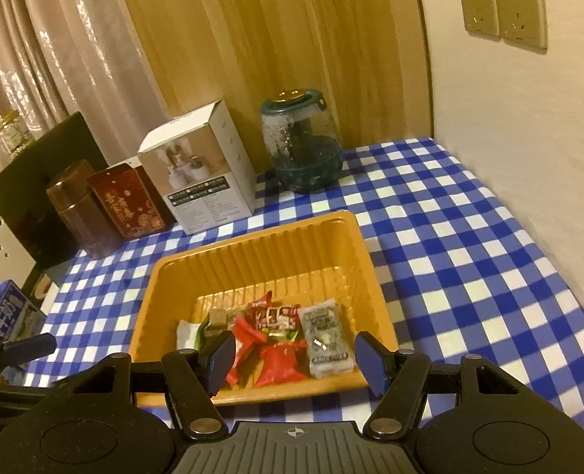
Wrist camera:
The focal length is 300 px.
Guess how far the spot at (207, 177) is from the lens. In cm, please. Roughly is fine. Around 47 cm.
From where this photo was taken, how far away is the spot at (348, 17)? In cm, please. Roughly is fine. Roughly 43 cm.
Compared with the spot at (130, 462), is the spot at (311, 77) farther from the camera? yes
